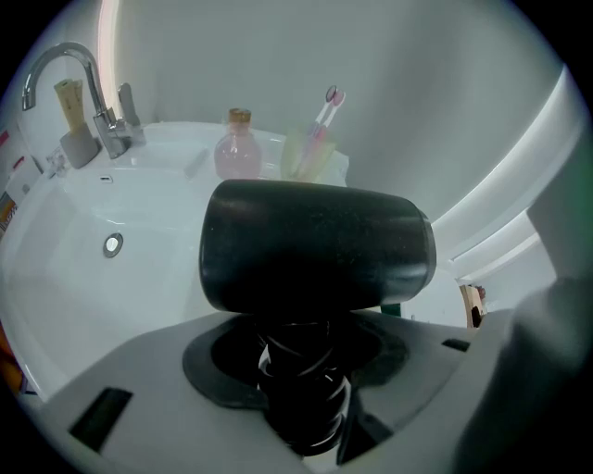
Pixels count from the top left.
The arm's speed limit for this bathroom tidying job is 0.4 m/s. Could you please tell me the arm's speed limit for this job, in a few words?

0.4 m/s

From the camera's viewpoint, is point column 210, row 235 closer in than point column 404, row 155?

Yes.

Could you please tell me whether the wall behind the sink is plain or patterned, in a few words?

Plain, with no pattern

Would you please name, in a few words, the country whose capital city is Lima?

Peru

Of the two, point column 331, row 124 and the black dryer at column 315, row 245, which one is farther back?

Point column 331, row 124.

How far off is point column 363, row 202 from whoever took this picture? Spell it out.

Seventy millimetres.

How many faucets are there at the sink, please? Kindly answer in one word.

One

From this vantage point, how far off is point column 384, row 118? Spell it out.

Two hundred ninety millimetres.

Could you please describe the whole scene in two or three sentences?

A black, barrel-shaped object that looks like a hair dryer is in front of the camera, beside a white bathroom sink. The sink has a curved silver faucet, and toiletries including a pink bottle and a cup of toothbrushes stand along its back edge. The wall behind is plain and pale.

